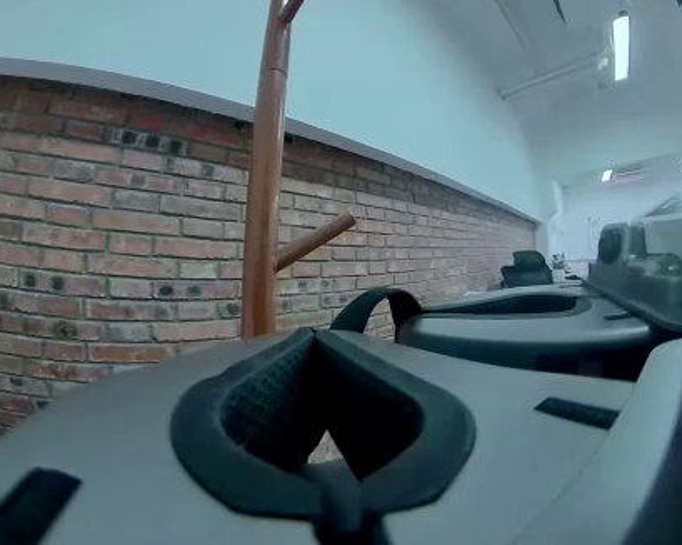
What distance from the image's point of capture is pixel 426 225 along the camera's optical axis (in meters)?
1.359

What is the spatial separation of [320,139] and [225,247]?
0.490 m

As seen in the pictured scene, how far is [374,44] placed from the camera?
0.854 metres

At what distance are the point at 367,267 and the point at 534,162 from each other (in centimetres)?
387.7

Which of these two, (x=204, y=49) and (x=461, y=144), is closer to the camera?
(x=204, y=49)

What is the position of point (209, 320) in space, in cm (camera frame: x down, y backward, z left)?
(15.4, -68.8, 37.4)

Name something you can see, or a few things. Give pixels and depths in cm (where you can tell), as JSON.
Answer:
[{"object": "rack", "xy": [267, 150], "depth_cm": 21.4}, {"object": "strap", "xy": [342, 510]}]

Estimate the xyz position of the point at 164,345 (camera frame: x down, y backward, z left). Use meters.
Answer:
(0.227, -0.612, 0.474)

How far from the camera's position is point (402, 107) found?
98.6cm

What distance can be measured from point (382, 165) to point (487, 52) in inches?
93.73

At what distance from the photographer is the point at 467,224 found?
5.648 ft

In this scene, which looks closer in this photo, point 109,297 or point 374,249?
point 109,297

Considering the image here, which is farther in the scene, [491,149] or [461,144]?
[491,149]

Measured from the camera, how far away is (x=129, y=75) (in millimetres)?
346

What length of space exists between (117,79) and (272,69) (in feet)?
1.756

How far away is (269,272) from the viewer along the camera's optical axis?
0.745 ft

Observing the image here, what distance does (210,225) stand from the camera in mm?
661

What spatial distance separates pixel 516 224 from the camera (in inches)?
103.69
